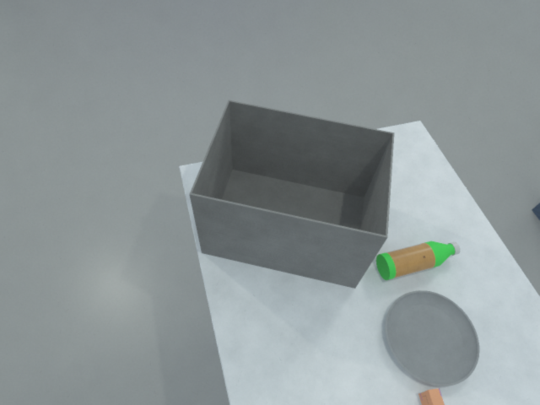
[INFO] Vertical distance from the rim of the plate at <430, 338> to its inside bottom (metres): 0.014 m
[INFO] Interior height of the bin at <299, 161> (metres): 0.237 m
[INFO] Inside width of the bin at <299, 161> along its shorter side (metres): 0.248 m
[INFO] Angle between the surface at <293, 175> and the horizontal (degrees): 90 deg
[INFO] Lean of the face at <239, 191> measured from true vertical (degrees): 90 deg
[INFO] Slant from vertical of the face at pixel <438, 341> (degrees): 90 deg
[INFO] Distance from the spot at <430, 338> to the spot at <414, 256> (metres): 0.172 m
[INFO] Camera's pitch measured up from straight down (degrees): 33 deg
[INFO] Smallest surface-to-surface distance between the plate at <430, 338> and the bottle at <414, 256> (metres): 0.037 m
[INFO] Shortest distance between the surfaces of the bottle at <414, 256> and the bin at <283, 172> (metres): 0.035 m
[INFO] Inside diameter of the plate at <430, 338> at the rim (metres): 0.186 m
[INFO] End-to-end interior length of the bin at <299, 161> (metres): 0.351 m
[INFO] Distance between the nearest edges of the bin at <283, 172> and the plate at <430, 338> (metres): 0.081 m
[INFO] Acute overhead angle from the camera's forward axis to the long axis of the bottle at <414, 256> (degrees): 69 deg
